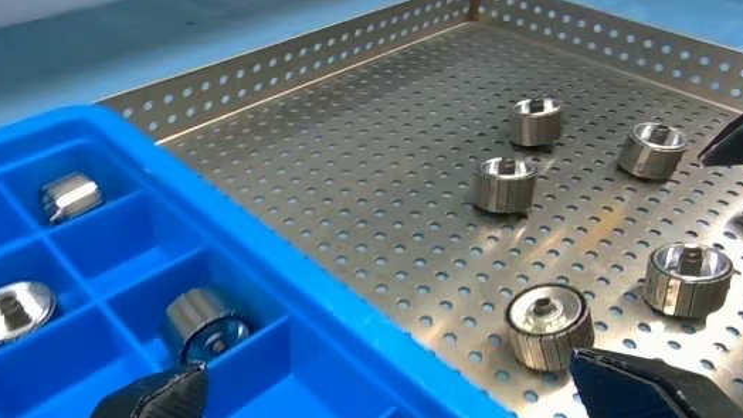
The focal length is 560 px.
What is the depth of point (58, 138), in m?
0.28
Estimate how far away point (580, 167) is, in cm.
36.1
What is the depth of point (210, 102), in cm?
38.6
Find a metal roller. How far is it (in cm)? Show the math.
Position in the image: (688, 275)
Edge pixels: (681, 316), (695, 243)
Size in the image = √((695 - 681)² + (316 - 243)²) = 74 px
Real size ≈ 3.7 cm
Depth = focal length × real size / size in the image = 560 × 3.7 / 74 = 28.0 cm
